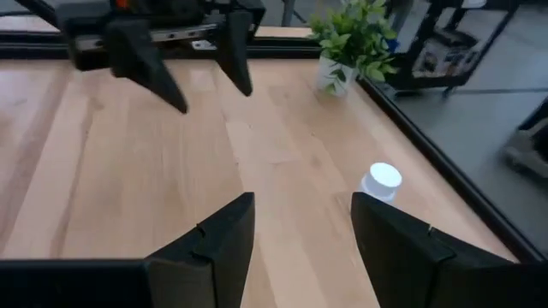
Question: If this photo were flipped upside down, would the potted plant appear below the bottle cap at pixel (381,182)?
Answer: yes

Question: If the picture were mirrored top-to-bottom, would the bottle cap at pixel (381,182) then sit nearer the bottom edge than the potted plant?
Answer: no

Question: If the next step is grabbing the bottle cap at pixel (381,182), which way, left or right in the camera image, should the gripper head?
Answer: right

